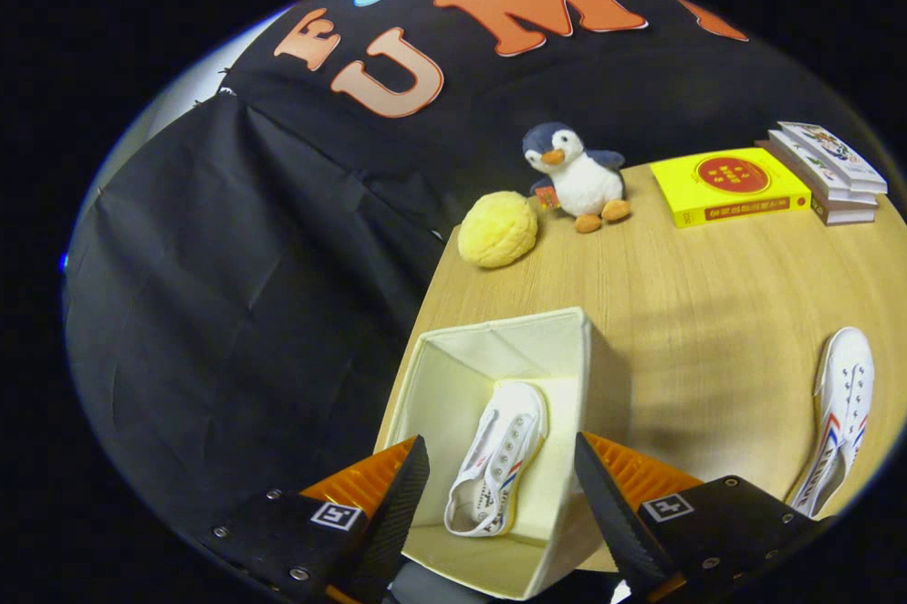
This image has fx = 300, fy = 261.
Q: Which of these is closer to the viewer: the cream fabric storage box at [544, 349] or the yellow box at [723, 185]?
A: the cream fabric storage box
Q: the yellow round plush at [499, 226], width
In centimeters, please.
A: 13.5 cm
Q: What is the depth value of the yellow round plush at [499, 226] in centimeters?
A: 47.9 cm
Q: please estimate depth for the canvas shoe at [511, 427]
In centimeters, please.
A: 30.7 cm
